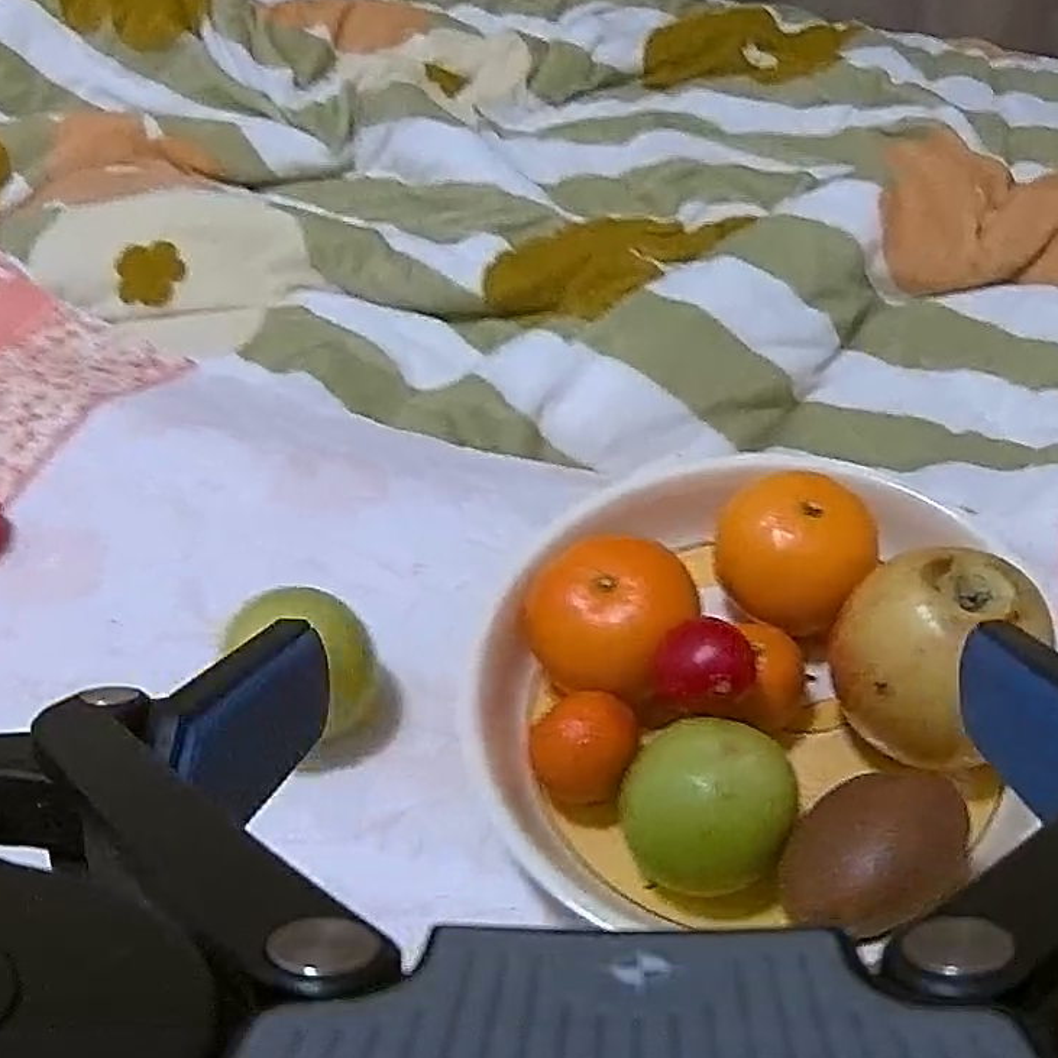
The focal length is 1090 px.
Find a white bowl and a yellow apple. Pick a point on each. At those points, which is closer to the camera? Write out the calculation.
White bowl: at (511, 646), depth ~ 35.4 cm
Yellow apple: at (911, 646), depth ~ 30.5 cm
Depths: 30.5 < 35.4
Closer: yellow apple
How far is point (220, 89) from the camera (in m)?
1.073
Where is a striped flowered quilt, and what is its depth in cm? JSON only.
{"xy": [695, 242], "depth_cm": 87.9}
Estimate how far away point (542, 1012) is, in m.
0.052
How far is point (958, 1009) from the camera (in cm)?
5.2
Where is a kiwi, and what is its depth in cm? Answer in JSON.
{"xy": [874, 850], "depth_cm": 26.5}
